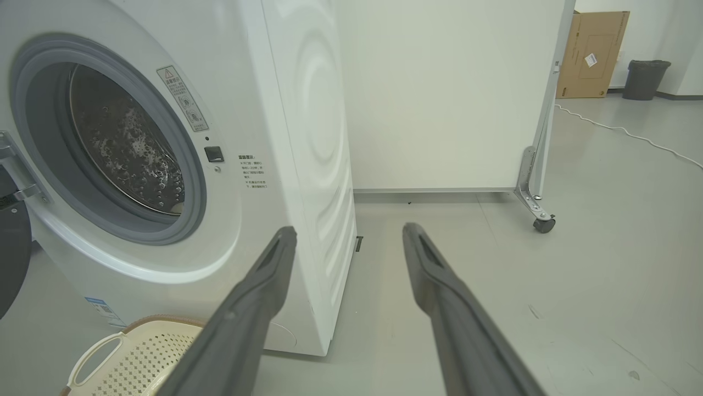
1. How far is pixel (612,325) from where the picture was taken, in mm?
roughly 576 mm
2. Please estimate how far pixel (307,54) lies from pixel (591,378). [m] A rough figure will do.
roughly 0.76 m
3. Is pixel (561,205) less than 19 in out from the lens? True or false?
false
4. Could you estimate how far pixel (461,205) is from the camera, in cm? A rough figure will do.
roughly 105 cm
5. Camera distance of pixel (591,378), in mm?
roughly 493 mm
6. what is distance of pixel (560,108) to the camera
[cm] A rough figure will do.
roughly 200 cm
